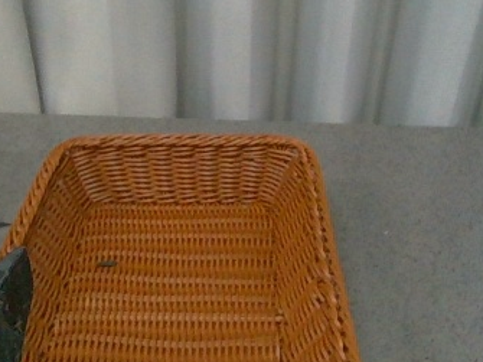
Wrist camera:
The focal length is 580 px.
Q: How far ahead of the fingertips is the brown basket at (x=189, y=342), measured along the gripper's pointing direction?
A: 8.1 inches
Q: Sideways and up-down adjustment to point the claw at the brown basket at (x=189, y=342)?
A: 1.0 inches to the left; 10.4 inches down
